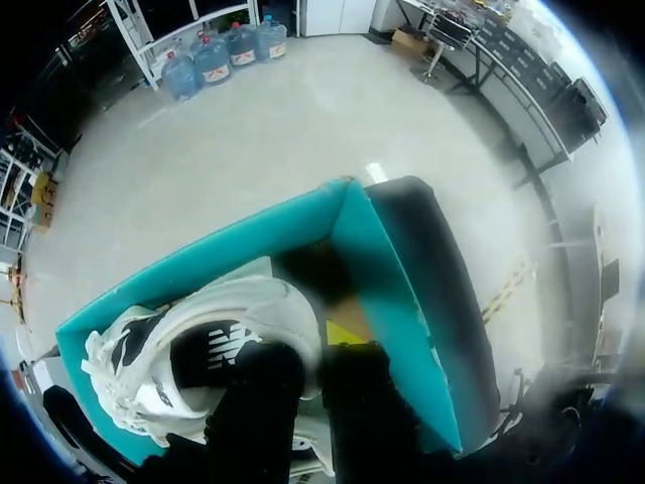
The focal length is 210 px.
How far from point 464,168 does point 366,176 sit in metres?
0.827

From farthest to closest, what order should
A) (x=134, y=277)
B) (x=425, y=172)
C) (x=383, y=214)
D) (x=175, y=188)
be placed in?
(x=425, y=172), (x=175, y=188), (x=383, y=214), (x=134, y=277)

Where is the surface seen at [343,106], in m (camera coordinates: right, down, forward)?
(0.193, -0.979, 1.276)

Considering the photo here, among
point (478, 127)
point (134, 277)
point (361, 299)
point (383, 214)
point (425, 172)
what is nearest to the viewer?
point (134, 277)

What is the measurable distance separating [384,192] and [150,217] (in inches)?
54.75

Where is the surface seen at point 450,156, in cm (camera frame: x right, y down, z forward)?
(99.4, -64.4, 124.0)

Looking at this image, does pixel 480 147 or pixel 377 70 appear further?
pixel 377 70

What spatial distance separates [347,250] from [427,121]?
1677 mm

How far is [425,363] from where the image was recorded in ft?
0.433

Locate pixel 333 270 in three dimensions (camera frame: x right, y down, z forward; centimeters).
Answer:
(2.1, 3.3, 26.6)

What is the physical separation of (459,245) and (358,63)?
178.4 centimetres

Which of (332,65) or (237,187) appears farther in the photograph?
(332,65)

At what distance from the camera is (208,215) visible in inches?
42.61

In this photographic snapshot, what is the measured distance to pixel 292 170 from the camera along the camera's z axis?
1154mm

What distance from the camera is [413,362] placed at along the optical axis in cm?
15.6

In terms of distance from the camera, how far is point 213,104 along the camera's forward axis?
124.7cm

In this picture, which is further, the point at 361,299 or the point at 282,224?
the point at 361,299

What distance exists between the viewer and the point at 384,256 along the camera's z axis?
142mm

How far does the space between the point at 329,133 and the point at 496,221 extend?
137.2cm

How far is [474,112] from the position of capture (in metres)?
1.391

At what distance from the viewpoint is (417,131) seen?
1.268 metres

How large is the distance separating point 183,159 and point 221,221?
0.574 metres

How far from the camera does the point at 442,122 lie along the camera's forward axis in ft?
4.303
